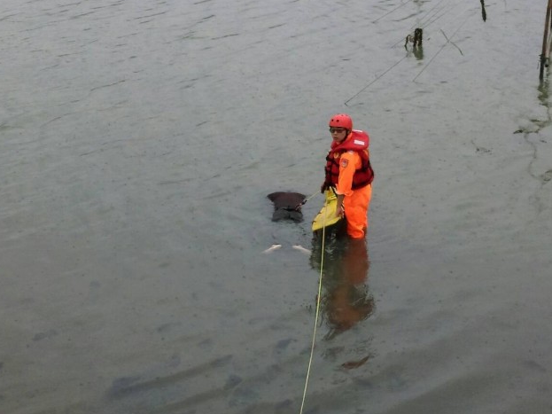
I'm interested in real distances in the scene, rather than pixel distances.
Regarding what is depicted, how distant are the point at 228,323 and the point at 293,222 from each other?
2209 mm

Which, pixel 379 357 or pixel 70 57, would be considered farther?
pixel 70 57

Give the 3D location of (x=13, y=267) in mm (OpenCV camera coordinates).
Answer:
(-3107, 714, 9405)

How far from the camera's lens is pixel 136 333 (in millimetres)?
8202

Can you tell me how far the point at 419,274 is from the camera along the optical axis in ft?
29.7

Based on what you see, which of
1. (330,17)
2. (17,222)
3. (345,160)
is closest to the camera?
(345,160)

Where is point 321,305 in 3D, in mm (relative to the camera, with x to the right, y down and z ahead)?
(488, 1064, 8662)

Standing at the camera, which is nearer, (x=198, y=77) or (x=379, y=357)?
(x=379, y=357)

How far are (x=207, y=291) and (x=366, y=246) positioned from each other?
6.73 ft

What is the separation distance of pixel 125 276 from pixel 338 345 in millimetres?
2709

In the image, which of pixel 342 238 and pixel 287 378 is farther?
pixel 342 238

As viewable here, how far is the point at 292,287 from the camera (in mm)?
8951

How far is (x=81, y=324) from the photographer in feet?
27.5

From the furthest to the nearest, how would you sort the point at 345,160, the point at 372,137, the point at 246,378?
the point at 372,137, the point at 345,160, the point at 246,378

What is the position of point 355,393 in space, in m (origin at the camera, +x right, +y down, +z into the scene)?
(0.72, 1.68, 7.25)

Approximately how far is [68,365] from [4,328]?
103 centimetres

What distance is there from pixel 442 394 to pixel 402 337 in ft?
3.11

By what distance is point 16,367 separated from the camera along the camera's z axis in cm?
773

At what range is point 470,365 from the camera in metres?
7.56

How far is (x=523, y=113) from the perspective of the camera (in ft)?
42.3

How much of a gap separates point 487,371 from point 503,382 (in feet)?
0.64

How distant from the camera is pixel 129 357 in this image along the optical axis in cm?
785

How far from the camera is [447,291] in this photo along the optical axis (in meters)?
8.71
